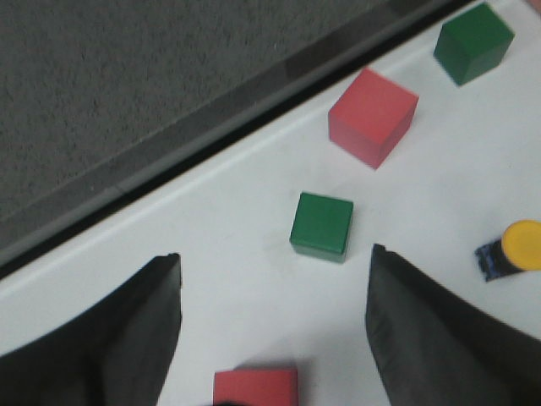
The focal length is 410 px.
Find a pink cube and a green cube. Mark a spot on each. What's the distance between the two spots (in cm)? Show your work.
Pink cube: at (370, 117), depth ≈ 39.0 cm
Green cube: at (474, 41), depth ≈ 40.8 cm
Gap in the image plane ≈ 13.0 cm
Depth gap = 40.8 - 39.0 = 1.8 cm
Distance = √(gap in the image plane² + depth gap²) = √(13.0² + 1.8²) = 13.1 cm
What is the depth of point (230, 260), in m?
0.427
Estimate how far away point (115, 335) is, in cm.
7.6
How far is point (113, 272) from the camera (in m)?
0.447
